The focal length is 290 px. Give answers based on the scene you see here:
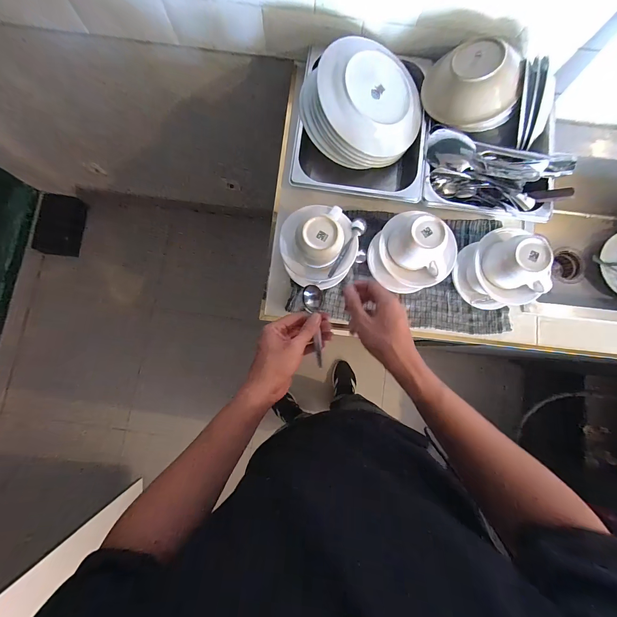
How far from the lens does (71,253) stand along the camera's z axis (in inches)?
59.39

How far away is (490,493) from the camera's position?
346mm

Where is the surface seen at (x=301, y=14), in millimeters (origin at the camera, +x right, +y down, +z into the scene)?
(-14, -583, 583)

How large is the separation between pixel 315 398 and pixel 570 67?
1.371m

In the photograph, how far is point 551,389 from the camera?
1270 mm

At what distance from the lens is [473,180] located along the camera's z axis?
1.972 ft

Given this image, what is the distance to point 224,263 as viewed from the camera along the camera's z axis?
5.568 feet

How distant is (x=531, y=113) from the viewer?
0.543m

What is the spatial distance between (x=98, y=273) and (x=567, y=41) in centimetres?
198.4

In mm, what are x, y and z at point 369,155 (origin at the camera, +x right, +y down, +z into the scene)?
(125, -312, 601)

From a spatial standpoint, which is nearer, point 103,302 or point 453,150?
point 453,150

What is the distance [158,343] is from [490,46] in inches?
71.39

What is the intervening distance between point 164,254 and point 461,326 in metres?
1.561

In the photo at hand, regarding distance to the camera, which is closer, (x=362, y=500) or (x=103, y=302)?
(x=362, y=500)

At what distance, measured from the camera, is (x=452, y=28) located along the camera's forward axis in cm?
54.7

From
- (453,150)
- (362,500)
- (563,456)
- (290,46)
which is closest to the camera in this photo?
(362,500)

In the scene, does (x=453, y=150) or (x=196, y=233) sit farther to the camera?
(x=196, y=233)

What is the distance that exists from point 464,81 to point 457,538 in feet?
2.413

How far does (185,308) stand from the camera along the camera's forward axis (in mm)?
1745

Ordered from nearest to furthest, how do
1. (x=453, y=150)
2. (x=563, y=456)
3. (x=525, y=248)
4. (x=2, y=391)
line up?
(x=525, y=248), (x=453, y=150), (x=563, y=456), (x=2, y=391)

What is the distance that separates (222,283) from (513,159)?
57.77 inches

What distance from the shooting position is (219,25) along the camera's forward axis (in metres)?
0.646

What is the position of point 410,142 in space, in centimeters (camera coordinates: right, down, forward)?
(20.8, -34.0, 60.1)
